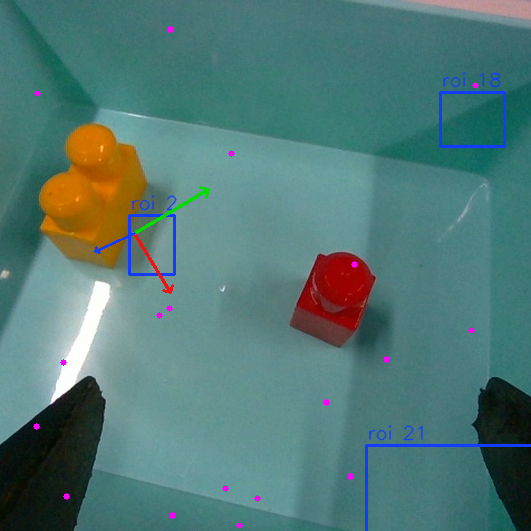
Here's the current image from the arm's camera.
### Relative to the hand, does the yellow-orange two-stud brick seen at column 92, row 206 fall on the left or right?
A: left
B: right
A: left

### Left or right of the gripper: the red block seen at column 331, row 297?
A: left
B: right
B: right

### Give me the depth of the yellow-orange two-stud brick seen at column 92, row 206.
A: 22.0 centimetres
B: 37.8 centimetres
A: 22.0 centimetres

